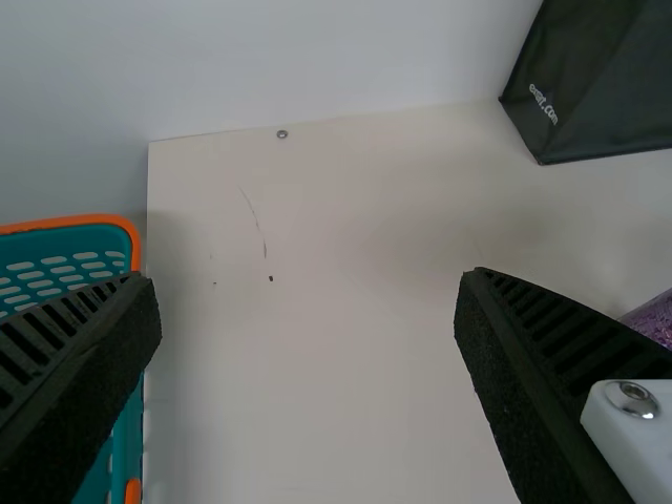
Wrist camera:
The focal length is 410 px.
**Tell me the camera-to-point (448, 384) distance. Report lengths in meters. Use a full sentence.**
Relative to the camera, point (448, 384) sits at a depth of 0.376 meters.

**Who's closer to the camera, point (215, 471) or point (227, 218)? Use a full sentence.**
Checking point (215, 471) against point (227, 218), the one with less depth is point (215, 471).

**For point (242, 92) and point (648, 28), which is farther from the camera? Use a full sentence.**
Depth comparison of point (242, 92) and point (648, 28): the farther is point (242, 92).

